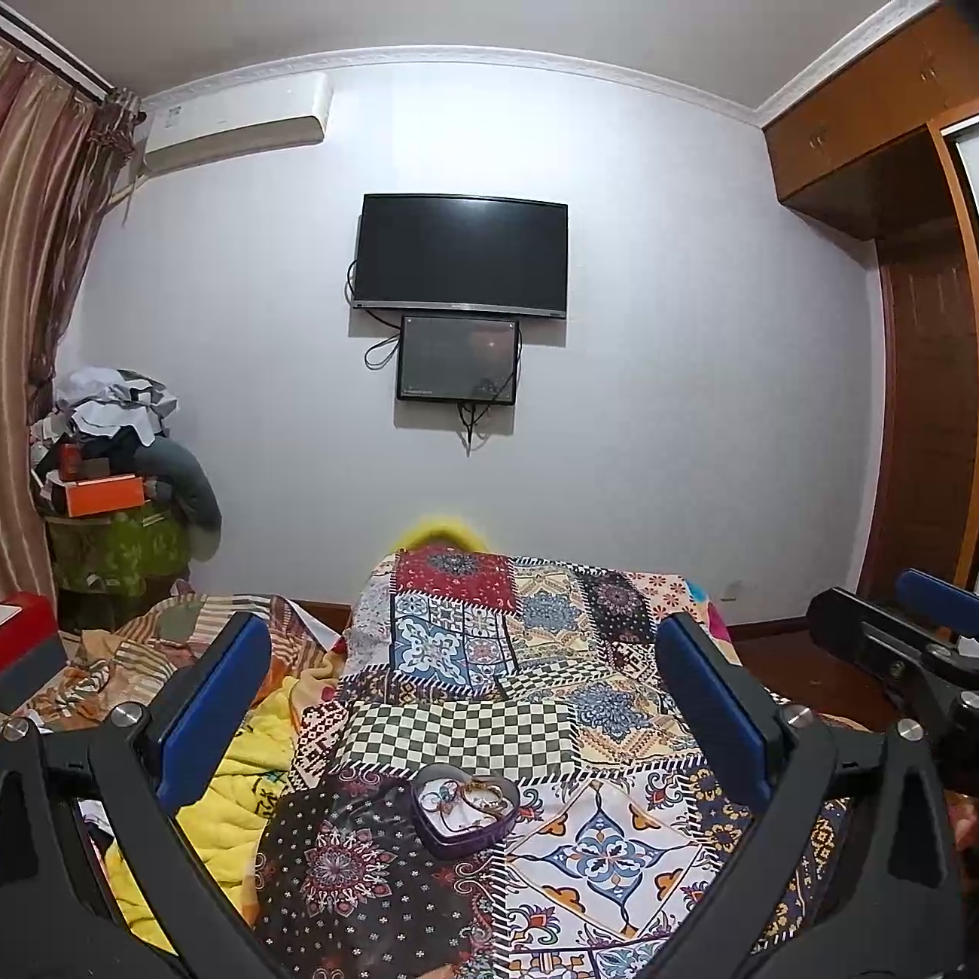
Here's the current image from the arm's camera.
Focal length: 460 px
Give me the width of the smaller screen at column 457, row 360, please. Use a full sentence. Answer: The width of the smaller screen at column 457, row 360 is 27.6 centimeters.
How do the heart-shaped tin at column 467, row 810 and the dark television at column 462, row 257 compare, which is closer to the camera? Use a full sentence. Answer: Of the heart-shaped tin at column 467, row 810 and the dark television at column 462, row 257, nearest the camera position is the heart-shaped tin.
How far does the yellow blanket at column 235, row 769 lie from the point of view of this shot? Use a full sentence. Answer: The depth of the yellow blanket at column 235, row 769 is 40.8 centimeters.
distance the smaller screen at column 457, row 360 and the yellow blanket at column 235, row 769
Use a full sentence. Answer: The smaller screen at column 457, row 360 and the yellow blanket at column 235, row 769 sit about 132.1 centimeters from each other.
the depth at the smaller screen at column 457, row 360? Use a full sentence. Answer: The camera is separated from the smaller screen at column 457, row 360 by 148.1 centimeters.
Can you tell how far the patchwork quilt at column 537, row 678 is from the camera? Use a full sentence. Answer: The estimated depth of the patchwork quilt at column 537, row 678 from the camera is 65.1 centimeters.
